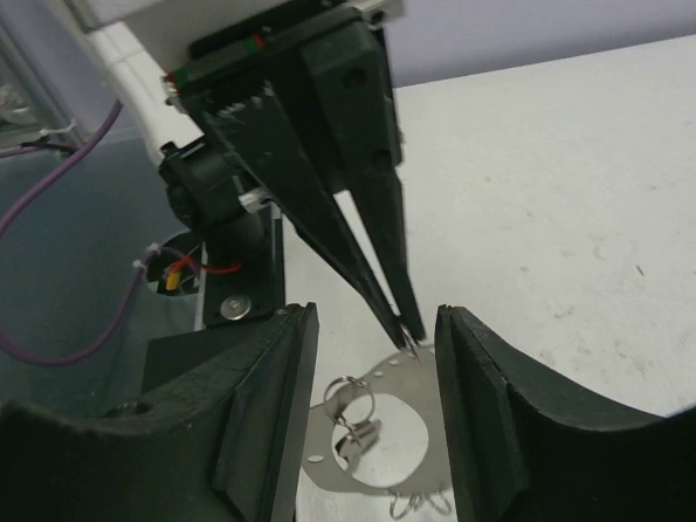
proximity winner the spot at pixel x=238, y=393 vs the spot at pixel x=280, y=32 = spot at pixel x=238, y=393
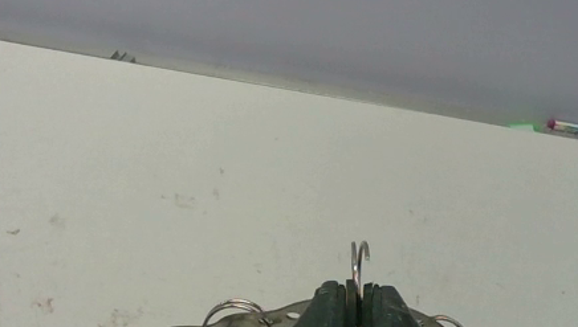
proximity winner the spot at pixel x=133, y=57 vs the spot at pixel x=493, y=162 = spot at pixel x=493, y=162
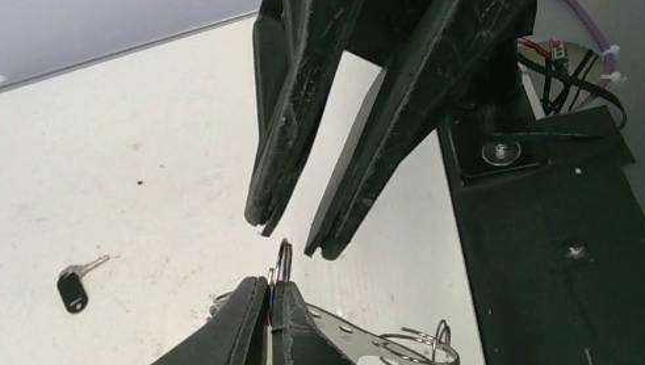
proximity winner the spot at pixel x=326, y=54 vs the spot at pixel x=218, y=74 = spot at pixel x=326, y=54
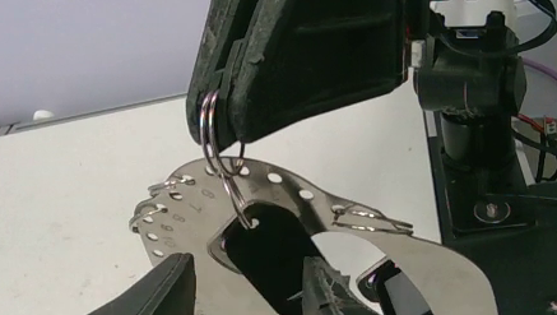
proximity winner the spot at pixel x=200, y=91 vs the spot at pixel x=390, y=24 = spot at pixel x=200, y=91
